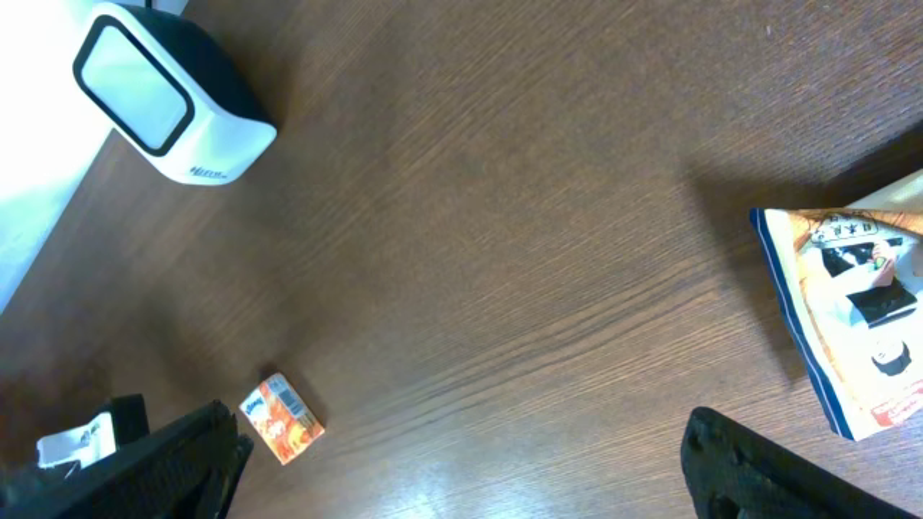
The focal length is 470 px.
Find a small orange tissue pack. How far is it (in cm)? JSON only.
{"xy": [274, 408], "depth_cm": 45.3}
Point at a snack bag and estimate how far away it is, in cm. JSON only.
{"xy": [844, 253], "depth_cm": 21.3}
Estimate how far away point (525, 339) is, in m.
0.35
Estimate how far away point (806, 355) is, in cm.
24.1
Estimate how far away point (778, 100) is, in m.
0.25
